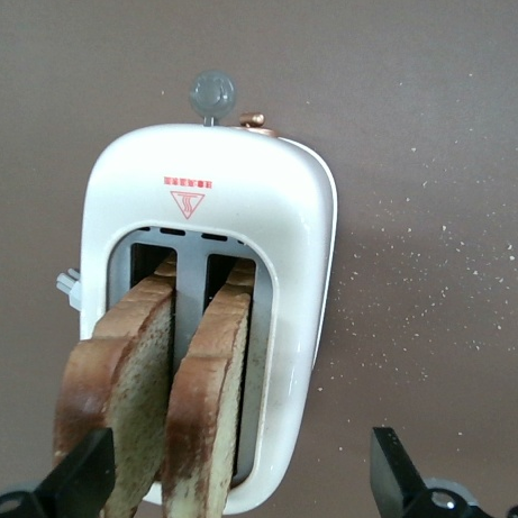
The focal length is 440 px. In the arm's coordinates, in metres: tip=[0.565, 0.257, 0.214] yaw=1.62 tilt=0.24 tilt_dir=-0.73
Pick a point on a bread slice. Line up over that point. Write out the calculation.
Bread slice: at (203, 408)
Where the gripper would land: (271, 362)
Gap right in the picture ≈ -0.013 m
Gap up in the picture ≈ 0.013 m, after correcting for the viewing angle (in raw pixels, the point is below the landing spot)
Picture right, in the arm's axes = (cos(yaw), sin(yaw)) = (cos(1.62), sin(1.62)) = (-0.049, 0.999)
Picture up, in the arm's axes = (-sin(yaw), cos(yaw)) = (-0.999, -0.049)
Move = gap right * picture right + gap up * picture up = -0.013 * (-0.049, 0.999) + 0.013 * (-0.999, -0.049) = (-0.012, -0.014) m
New position = tip + move = (0.565, 0.257) + (-0.012, -0.014) = (0.553, 0.243) m
Length of the move = sqrt((-0.012)^2 + (-0.014)^2) = 0.018 m
Already lined up (within 0.02 m)? 0.018 < 0.02, so yes
